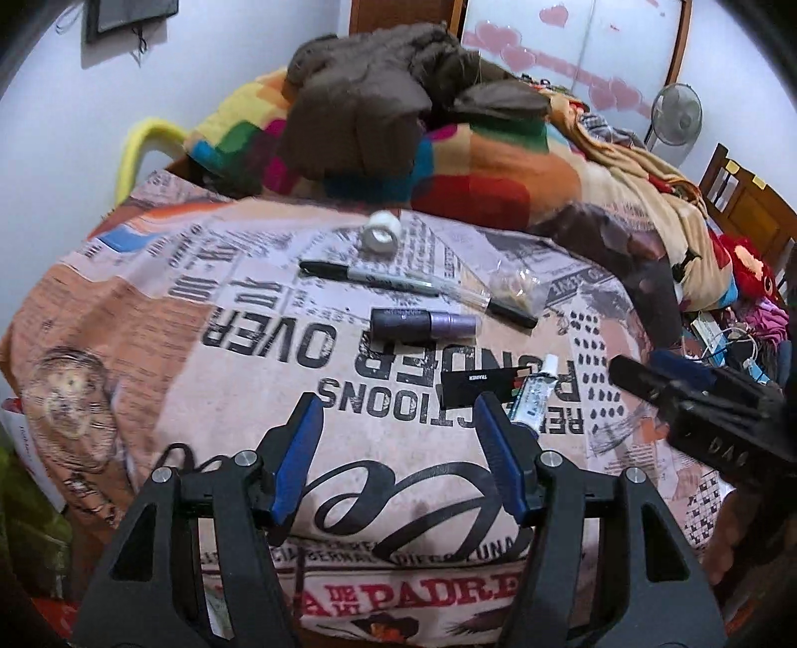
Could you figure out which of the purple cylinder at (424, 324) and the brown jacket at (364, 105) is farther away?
brown jacket
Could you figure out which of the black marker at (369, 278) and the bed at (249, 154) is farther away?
bed
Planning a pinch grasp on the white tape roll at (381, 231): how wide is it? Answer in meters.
0.037
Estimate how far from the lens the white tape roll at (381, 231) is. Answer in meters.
0.279
